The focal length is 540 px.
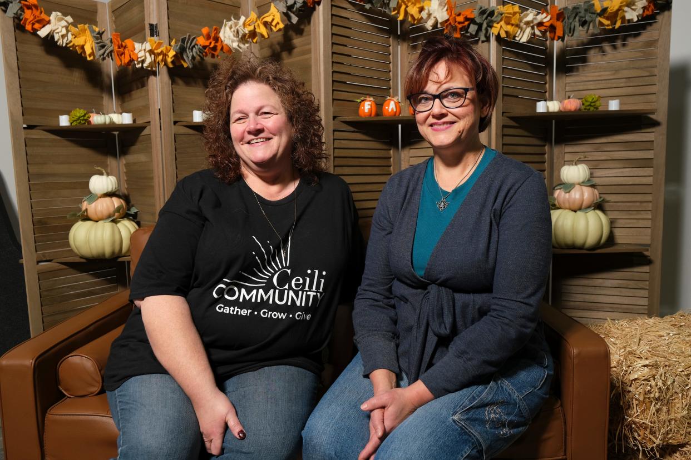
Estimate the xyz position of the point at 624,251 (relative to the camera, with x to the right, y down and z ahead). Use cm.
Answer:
(131, 10, 252)

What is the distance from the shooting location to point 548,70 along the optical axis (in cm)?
270

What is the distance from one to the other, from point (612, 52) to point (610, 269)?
3.47 ft

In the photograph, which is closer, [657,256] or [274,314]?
[274,314]

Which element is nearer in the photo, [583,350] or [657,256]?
[583,350]

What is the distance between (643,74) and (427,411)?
2.10m

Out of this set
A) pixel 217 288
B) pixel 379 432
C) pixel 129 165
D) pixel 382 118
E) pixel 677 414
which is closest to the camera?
pixel 379 432

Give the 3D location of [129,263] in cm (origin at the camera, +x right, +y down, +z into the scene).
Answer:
(-129, 20, 323)

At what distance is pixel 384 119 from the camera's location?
2.51 metres

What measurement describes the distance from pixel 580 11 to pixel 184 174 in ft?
6.75

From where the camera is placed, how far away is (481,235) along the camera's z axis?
4.27ft

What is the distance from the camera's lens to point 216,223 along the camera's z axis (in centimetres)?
148

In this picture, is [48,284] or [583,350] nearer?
[583,350]

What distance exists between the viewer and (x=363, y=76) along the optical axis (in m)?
2.62

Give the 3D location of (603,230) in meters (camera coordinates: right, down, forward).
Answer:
(1.23, 0.00, 2.56)

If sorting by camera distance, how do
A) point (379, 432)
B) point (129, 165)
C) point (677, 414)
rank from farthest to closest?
point (129, 165) > point (677, 414) > point (379, 432)

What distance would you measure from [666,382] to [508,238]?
3.09 ft

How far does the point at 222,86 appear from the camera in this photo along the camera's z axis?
1.59 metres

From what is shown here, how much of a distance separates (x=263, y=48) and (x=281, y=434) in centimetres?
211

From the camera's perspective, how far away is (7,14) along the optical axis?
8.46ft

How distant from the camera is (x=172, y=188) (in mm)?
2773

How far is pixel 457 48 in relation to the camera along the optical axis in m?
1.38

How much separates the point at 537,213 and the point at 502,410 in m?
0.47
